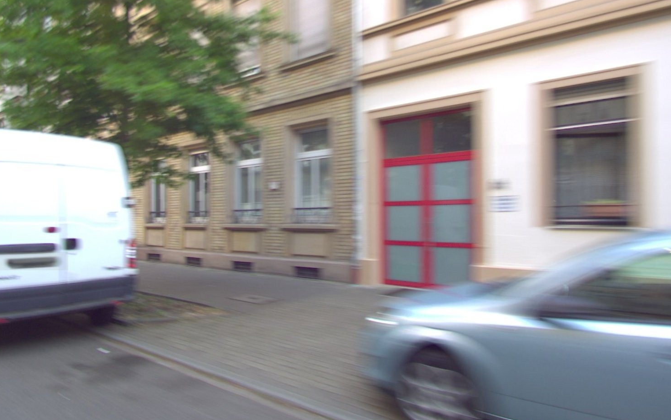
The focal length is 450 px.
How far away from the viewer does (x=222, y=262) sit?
11.6 meters

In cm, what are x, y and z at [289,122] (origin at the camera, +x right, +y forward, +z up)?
(-107, 1034, 195)

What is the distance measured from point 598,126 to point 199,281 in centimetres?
829

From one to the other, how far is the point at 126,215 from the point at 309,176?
5.57 m

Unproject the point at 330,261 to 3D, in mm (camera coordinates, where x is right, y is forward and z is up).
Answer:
(-126, 9627, -1067)

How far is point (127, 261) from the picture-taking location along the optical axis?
18.6 feet

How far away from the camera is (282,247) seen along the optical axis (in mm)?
10457

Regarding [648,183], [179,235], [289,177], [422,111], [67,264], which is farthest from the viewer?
[179,235]

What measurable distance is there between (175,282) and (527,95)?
810 cm

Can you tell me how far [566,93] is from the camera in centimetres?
728

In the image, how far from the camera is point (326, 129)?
9.97m

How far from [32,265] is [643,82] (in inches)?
316

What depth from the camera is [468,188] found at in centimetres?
818

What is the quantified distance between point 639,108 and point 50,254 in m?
7.75

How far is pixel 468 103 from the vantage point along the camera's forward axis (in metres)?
7.95

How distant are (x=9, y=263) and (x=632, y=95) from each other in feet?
26.9

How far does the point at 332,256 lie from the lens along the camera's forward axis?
9587 mm

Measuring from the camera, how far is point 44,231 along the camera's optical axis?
15.8 feet

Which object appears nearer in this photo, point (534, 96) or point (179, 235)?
point (534, 96)

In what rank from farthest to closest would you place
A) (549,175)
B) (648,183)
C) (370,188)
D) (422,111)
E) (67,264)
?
(370,188) > (422,111) > (549,175) > (648,183) > (67,264)

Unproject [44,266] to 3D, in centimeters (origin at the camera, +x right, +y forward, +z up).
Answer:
(-326, 481, -62)

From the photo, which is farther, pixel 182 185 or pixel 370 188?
pixel 182 185

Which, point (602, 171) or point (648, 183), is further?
point (602, 171)
